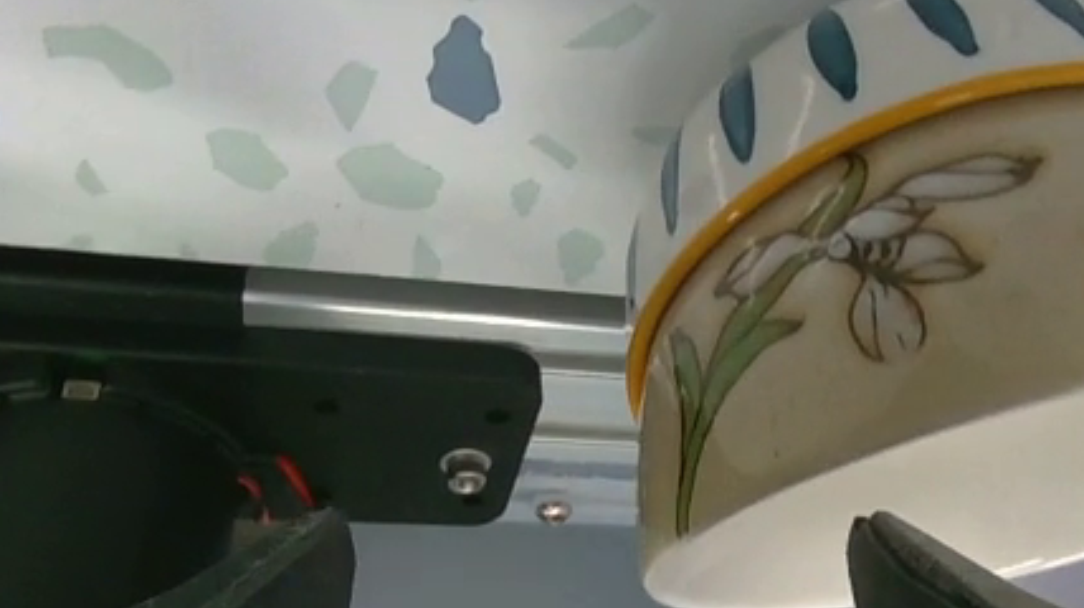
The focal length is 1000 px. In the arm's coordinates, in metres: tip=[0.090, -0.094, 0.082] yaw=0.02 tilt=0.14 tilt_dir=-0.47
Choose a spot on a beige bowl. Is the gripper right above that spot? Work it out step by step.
Beige bowl: at (1059, 323)
Spot straight below the gripper: (550, 171)
Gap right in the picture ≈ 0.049 m
Gap up in the picture ≈ 0.051 m (as if seen from straight overhead; perspective puts the point's pixel below the landing spot)
Picture right, in the arm's axes = (cos(yaw), sin(yaw)) = (cos(0.02), sin(0.02)) = (1.000, 0.020)
Picture up, in the arm's axes = (-sin(yaw), cos(yaw)) = (-0.020, 1.000)
Move = gap right × picture right + gap up × picture up = 0.049 × (1.000, 0.020) + 0.051 × (-0.020, 1.000) = (0.048, 0.052) m
Target = tip + move = (0.090, -0.094) + (0.048, 0.052) = (0.138, -0.042) m
Length of the move = √(0.048² + 0.052²) = 0.071 m
Lined up (within 0.02 m)? 0.071 ≥ 0.02, so no
